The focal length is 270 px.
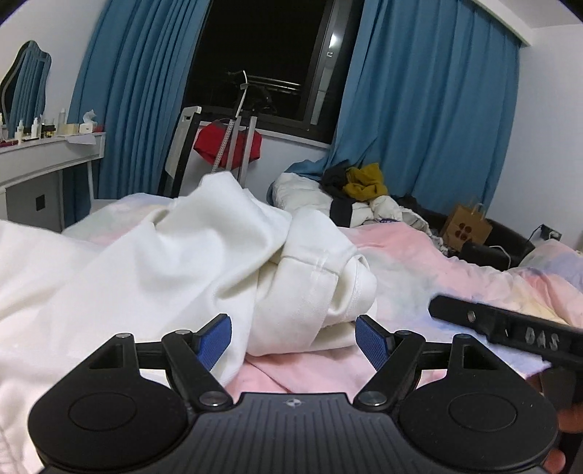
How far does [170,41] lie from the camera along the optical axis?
1232mm

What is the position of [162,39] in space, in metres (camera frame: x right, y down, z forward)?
(-0.871, -1.418, 1.214)

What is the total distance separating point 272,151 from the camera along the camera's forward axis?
1678 mm

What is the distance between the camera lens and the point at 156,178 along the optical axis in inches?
62.92

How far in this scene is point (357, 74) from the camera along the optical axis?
137.2cm

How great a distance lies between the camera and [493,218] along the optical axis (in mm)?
1851

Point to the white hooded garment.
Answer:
[204, 255]

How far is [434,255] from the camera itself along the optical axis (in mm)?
653

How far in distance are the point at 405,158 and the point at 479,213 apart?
67.8 cm

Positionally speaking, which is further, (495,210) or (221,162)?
(495,210)

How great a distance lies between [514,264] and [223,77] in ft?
7.21

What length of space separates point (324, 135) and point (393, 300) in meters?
1.55

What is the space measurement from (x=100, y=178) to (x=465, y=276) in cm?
215.2

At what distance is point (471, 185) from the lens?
1.82 meters

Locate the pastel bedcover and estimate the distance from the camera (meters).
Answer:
(455, 263), 0.690 meters

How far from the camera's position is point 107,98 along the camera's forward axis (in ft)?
4.41

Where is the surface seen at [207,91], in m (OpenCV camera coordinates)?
(-0.607, -1.136, 1.594)

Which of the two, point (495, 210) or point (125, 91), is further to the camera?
point (495, 210)

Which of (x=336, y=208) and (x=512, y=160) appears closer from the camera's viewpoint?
(x=336, y=208)
